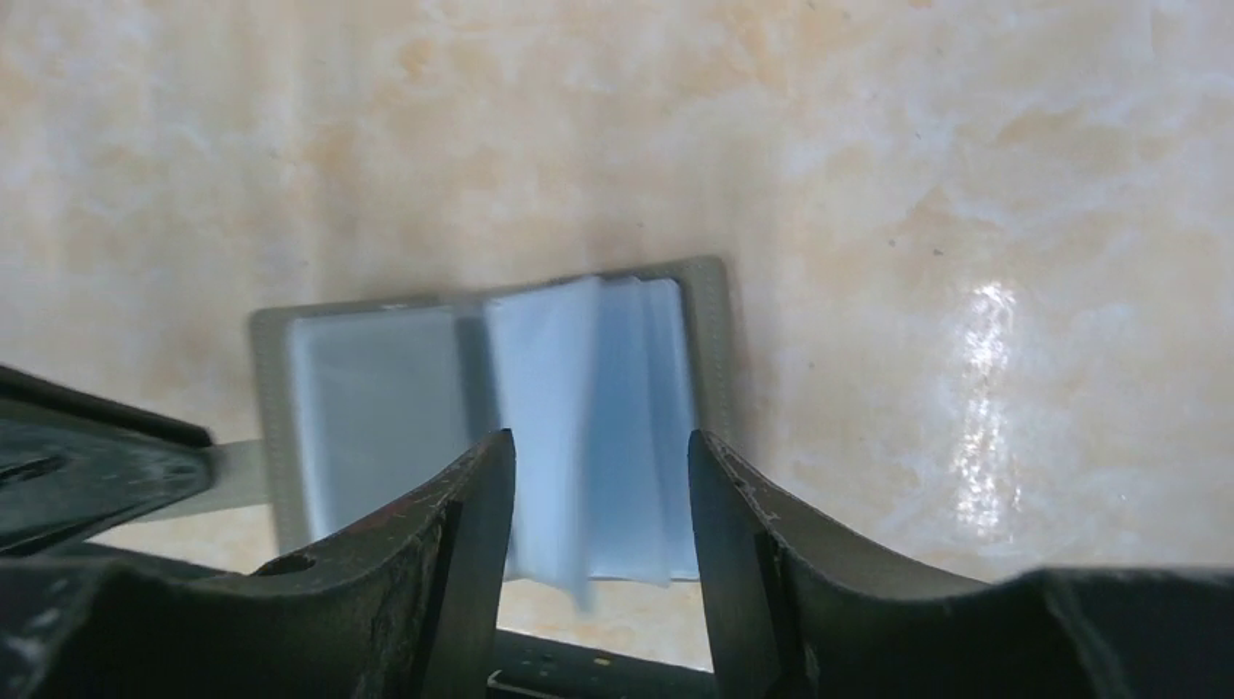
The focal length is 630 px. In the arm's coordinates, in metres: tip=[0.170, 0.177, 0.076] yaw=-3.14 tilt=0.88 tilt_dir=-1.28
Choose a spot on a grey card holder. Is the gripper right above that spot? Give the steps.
Grey card holder: pixel (579, 360)
Where the gripper would land: (659, 412)
Gap right in the picture ≈ -0.025 m
Gap up in the picture ≈ 0.017 m
Picture right, in the arm's axes = (cos(yaw), sin(yaw)) = (cos(-3.14), sin(-3.14)) = (-1.000, -0.002)
Picture up, in the arm's axes = (-sin(yaw), cos(yaw)) = (0.002, -1.000)
Move = gap right * picture right + gap up * picture up = -0.025 * (-1.000, -0.002) + 0.017 * (0.002, -1.000) = (0.025, -0.017) m
Target = tip + move = (0.170, 0.177) + (0.025, -0.017) = (0.195, 0.160) m
Distance to move = sqrt(0.025^2 + (-0.017)^2) = 0.030 m
Lined up (within 0.02 m)? 0.030 >= 0.02, so no
